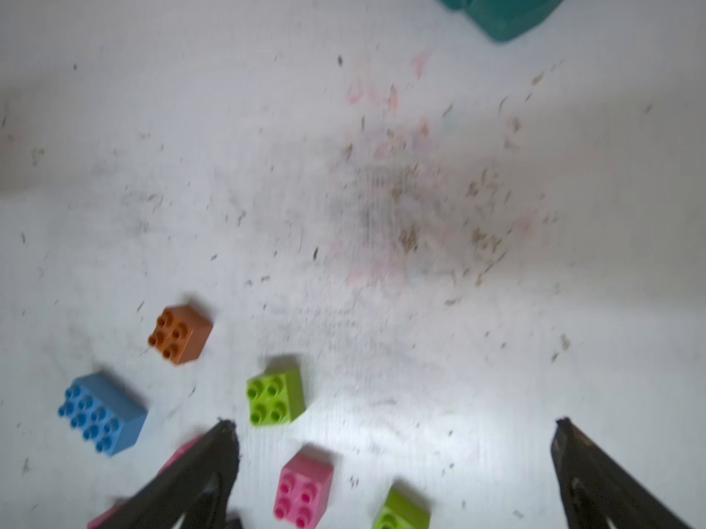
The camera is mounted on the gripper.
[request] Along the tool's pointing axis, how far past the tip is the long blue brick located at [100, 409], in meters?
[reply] 0.112
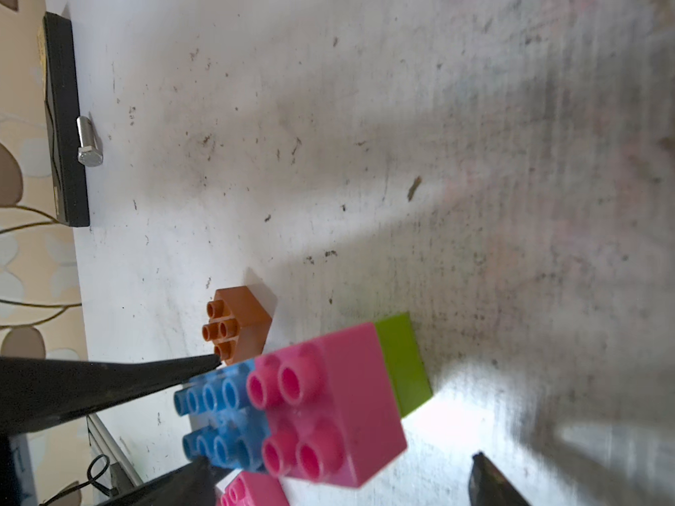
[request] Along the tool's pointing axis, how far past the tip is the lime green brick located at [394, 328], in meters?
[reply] 0.037
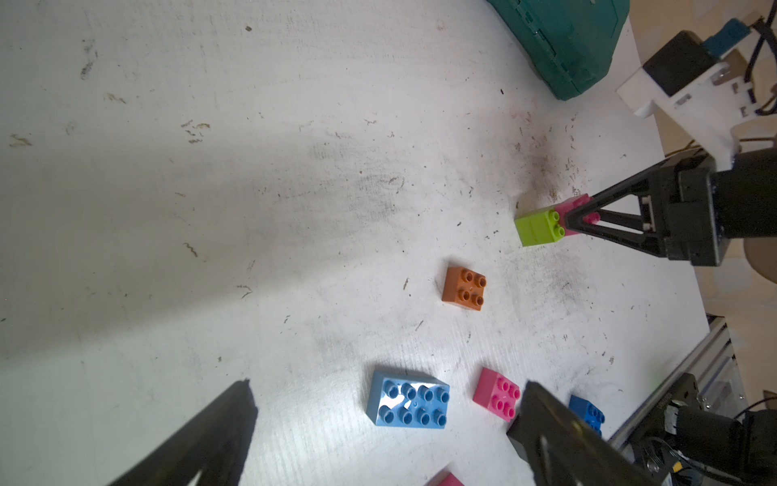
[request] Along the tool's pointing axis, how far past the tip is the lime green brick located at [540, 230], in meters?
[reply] 0.208
